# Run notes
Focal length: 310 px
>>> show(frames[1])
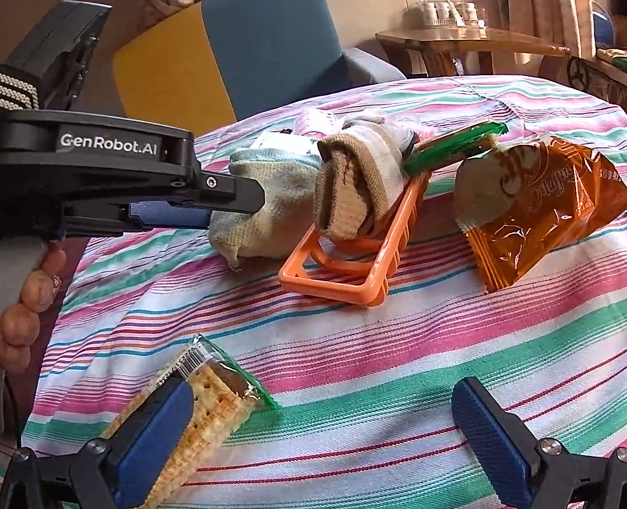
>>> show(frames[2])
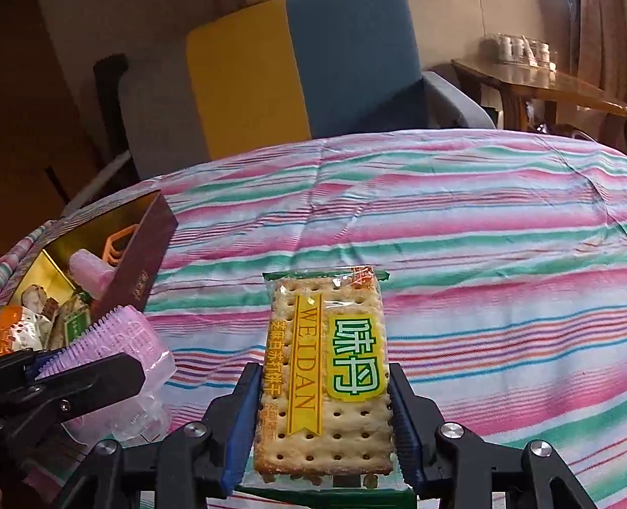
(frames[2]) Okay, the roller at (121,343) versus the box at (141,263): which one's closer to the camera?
roller
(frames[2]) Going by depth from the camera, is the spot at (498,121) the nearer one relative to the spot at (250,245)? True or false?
false
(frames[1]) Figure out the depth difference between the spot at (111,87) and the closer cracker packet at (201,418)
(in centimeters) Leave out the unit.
71.0
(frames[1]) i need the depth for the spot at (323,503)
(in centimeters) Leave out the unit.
8.3
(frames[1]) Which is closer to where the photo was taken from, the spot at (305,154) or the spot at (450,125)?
spot at (305,154)
